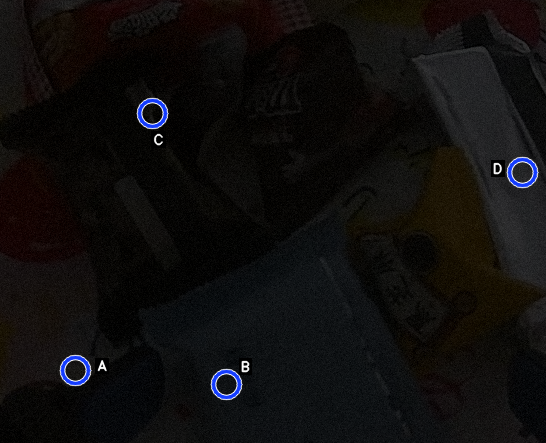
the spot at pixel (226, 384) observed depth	143 mm
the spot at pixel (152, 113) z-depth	167 mm
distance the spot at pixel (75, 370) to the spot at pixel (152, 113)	78 mm
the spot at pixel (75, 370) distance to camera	162 mm
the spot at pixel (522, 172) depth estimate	164 mm
